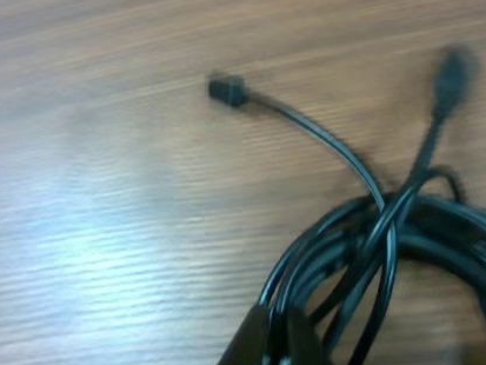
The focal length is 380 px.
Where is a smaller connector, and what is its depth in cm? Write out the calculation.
Position in the image: (226, 87)
Opposite edges: (208, 90), (246, 90)
Apparent size = 246 - 208 = 38 px
Real size ≈ 1.5 cm
Distance from the camera = focal length × real size / apparent size = 380 × 1.5 / 38 = 15.0 cm
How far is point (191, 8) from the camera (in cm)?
16.4
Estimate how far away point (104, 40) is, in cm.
16.5
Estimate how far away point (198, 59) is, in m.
0.155
